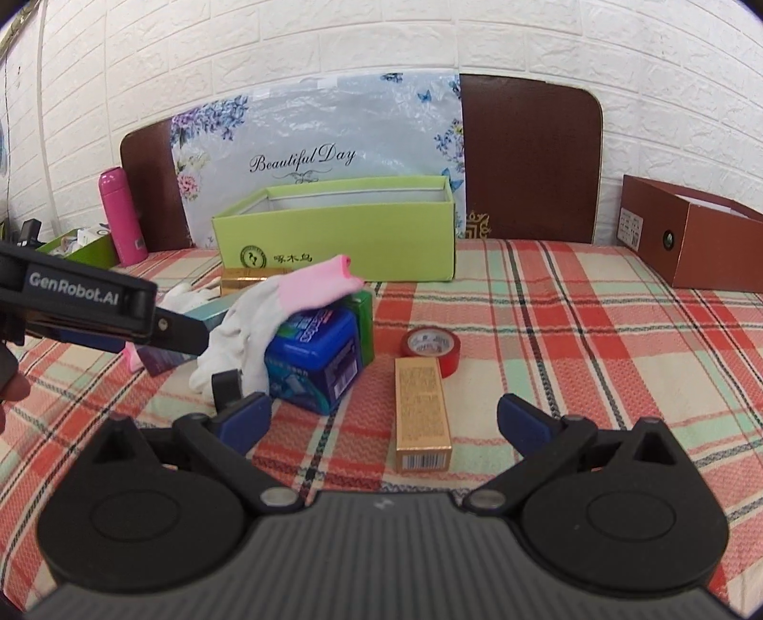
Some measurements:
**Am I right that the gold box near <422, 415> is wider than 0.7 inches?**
yep

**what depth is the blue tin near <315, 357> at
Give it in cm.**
The blue tin near <315, 357> sits about 20.9 centimeters away.

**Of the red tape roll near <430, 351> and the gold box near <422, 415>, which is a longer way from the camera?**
The red tape roll is farther.

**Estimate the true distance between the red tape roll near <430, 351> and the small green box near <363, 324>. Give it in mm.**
My estimate is 55 millimeters.

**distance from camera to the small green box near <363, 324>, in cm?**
It's roughly 25.5 centimeters from the lens.

